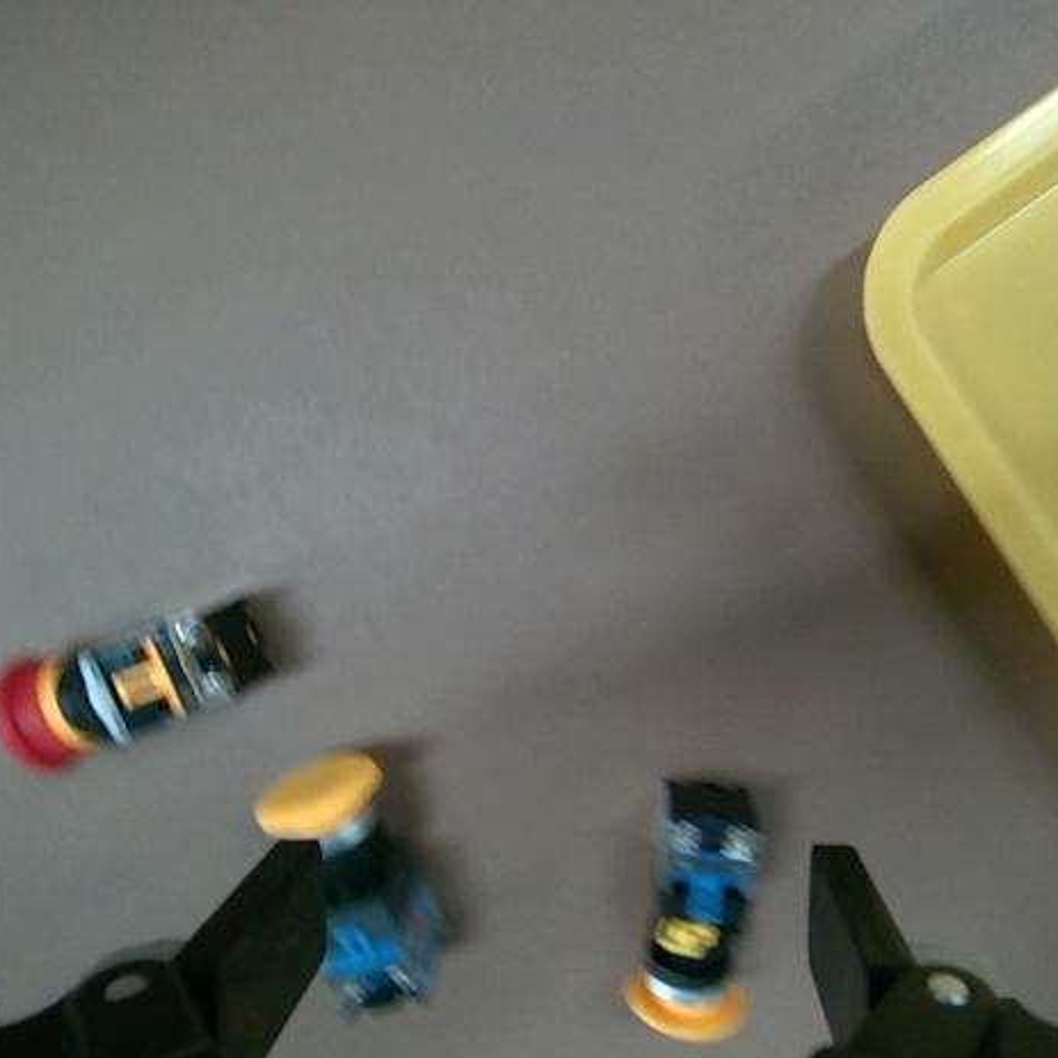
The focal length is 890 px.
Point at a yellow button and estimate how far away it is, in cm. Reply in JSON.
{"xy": [305, 805], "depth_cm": 27.5}
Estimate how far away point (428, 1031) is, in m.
0.325
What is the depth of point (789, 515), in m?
0.293
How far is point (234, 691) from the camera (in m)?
0.277
